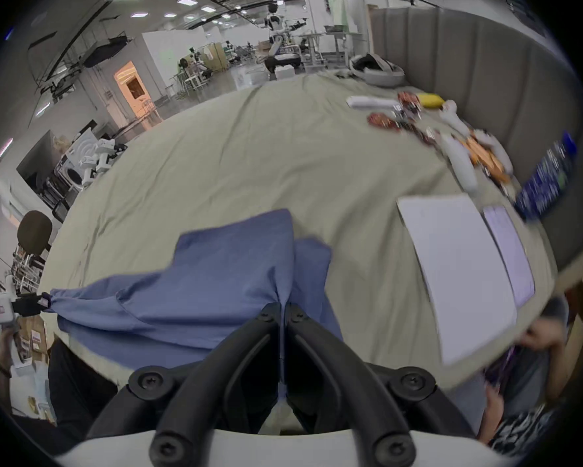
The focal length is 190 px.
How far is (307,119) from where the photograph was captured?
38.8cm

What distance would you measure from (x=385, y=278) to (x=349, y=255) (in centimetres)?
4.9

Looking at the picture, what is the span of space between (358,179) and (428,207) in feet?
0.368

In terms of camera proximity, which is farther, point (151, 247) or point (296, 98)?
point (296, 98)

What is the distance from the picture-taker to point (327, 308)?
17.7 cm

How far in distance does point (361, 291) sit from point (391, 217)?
0.105 metres

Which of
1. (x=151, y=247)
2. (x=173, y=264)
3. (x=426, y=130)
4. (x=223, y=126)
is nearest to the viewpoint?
(x=173, y=264)

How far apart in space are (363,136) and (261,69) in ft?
16.009

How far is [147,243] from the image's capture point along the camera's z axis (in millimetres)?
268

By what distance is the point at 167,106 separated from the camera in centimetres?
362.8

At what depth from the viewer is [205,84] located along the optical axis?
3804 millimetres

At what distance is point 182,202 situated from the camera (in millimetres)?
306

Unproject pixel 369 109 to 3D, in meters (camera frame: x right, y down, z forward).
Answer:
(0.204, -0.313, 0.385)

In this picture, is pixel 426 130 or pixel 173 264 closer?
pixel 173 264

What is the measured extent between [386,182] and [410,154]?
0.339 feet

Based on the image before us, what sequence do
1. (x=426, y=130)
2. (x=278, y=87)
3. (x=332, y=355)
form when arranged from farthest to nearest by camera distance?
(x=278, y=87) → (x=426, y=130) → (x=332, y=355)

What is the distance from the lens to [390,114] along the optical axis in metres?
0.359

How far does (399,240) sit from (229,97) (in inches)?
34.23

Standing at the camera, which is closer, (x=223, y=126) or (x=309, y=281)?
(x=309, y=281)

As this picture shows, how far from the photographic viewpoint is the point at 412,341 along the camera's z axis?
142 millimetres

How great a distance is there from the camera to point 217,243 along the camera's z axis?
234 mm

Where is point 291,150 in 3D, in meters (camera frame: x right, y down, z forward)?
(0.001, -0.156, 0.329)

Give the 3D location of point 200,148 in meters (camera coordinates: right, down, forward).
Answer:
(-0.234, -0.220, 0.412)
